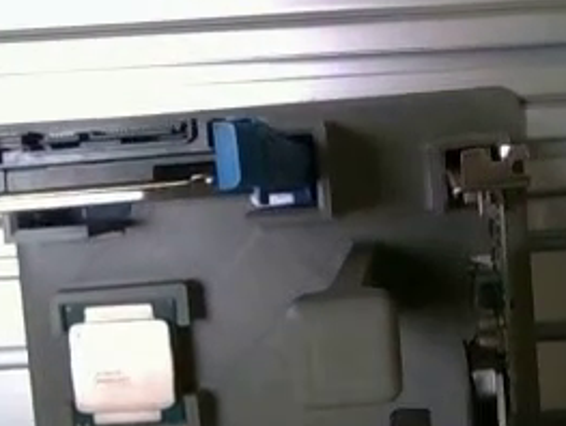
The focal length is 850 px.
(1) Compute the norm of the vector from pixel <504, 375> to pixel <261, 229>. I need it in cm.
Solution: I'd say 12.7 cm.
(2) Which of these is closer to the viewer: pixel <334, 130> or pixel <504, 375>?
Solution: Pixel <504, 375> sits closer.
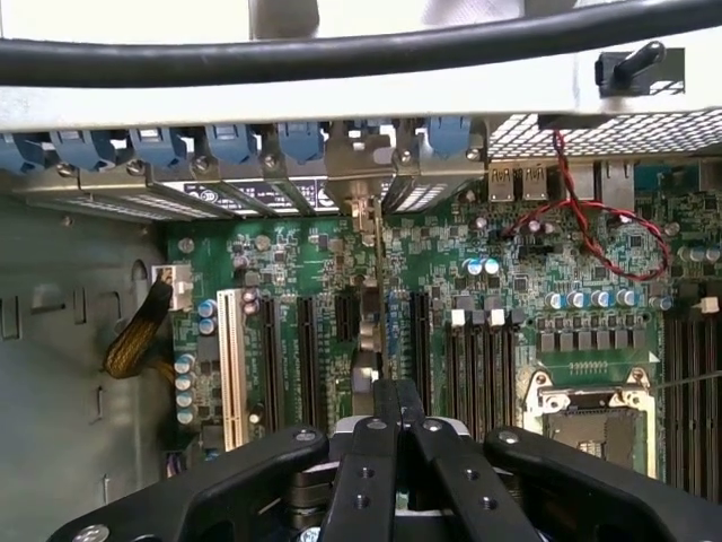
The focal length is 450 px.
(3) Compute the norm of the vector from pixel <235, 489> to pixel <350, 294>. I need it in cm.
Solution: I'd say 16.1 cm.
(4) Which of these is closer to the viewer: pixel <287, 278> or pixel <281, 488>?
Solution: Pixel <281, 488> sits closer.
